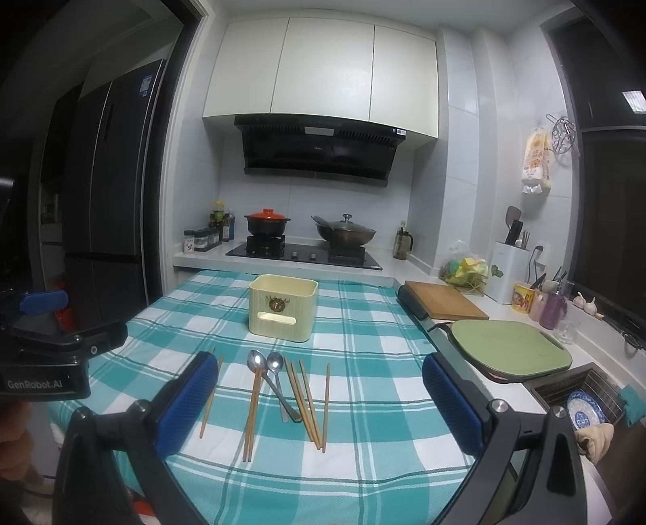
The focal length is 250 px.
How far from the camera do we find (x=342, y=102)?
39.49 inches

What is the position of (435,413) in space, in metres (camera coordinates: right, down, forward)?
(0.218, 0.251, 0.379)

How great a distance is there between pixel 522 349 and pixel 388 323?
0.423 m

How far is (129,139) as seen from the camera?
800mm

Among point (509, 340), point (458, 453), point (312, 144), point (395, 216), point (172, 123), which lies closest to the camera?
point (458, 453)

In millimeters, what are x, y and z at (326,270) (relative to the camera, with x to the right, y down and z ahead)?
(30, -37, 1051)

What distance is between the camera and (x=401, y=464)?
0.277 m

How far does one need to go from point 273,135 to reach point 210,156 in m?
0.395

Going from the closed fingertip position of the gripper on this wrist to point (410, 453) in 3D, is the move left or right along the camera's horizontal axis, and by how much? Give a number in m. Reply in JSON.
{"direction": "right", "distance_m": 0.140}

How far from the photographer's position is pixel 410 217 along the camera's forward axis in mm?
1490

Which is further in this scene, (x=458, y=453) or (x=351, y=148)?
(x=351, y=148)

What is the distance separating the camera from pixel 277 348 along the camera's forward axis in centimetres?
56.4

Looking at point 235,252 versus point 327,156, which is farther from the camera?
point 327,156

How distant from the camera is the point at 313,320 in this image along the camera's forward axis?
0.645 m

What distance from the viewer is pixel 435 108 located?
3.251ft

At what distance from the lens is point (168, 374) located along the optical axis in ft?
1.332

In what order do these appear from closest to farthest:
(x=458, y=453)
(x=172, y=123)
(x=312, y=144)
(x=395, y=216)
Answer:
(x=458, y=453)
(x=172, y=123)
(x=312, y=144)
(x=395, y=216)

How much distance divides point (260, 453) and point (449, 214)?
118.8 centimetres

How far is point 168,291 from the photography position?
101.2cm

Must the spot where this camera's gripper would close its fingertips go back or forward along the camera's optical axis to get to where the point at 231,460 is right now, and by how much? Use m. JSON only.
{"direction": "forward", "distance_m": 0.131}

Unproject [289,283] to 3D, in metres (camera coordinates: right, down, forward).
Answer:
(-0.082, 0.010, 0.690)

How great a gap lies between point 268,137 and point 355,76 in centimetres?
58.8

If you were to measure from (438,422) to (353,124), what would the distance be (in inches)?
48.82

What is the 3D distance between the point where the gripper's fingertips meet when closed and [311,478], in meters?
0.260

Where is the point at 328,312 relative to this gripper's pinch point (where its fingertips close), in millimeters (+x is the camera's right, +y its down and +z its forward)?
(30, 69, 654)

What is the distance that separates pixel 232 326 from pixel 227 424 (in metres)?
0.330

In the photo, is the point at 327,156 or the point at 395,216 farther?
the point at 395,216
